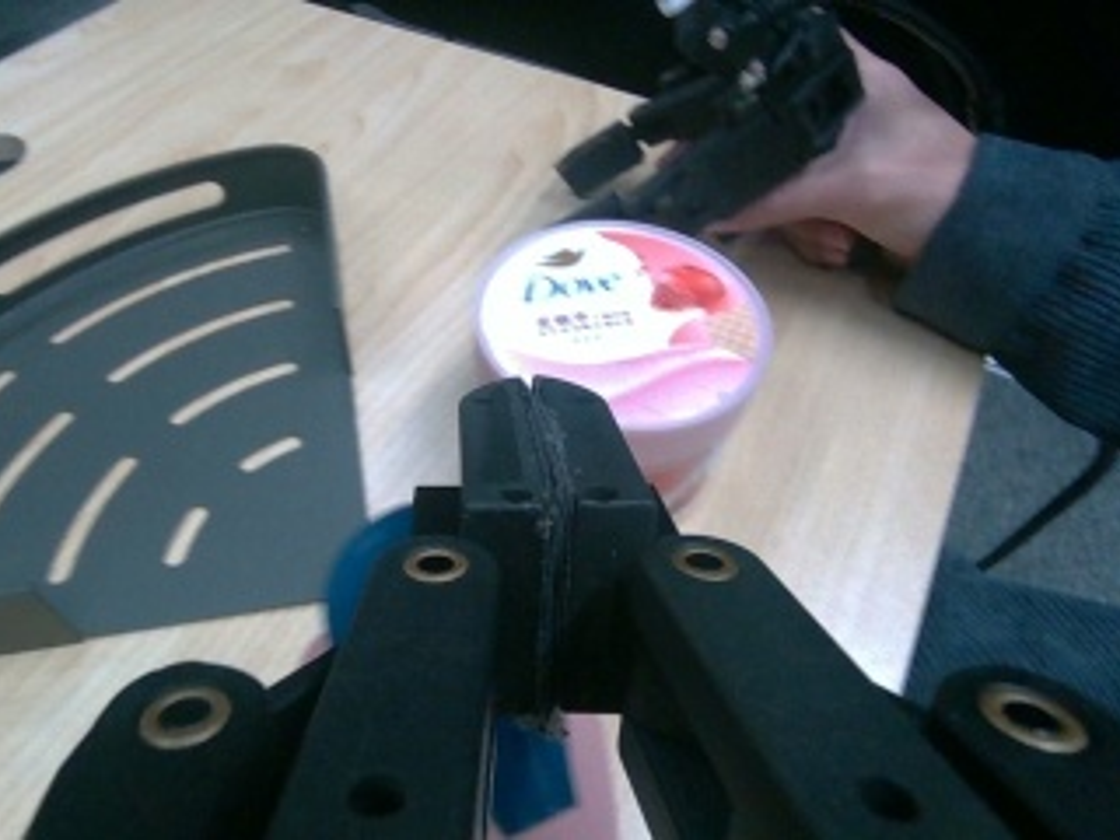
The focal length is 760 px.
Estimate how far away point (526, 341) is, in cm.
24.3
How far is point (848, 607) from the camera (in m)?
0.260
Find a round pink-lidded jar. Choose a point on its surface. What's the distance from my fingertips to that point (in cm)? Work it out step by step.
Where the fingertips would meet: pixel (520, 470), depth ~ 11.4 cm
Round pink-lidded jar: pixel (621, 309), depth ~ 25.0 cm
Forward = object depth - fingertip depth = 25.0 - 11.4 = 13.6 cm
Right of the fingertips ~ 4.5 cm
Down from the fingertips ~ -4.4 cm
Total distance = sqrt(forward**2 + right**2 + down**2) = sqrt(13.6**2 + 4.5**2 + (-4.4)**2) = 15.0 cm
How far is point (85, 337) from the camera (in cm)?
34.1
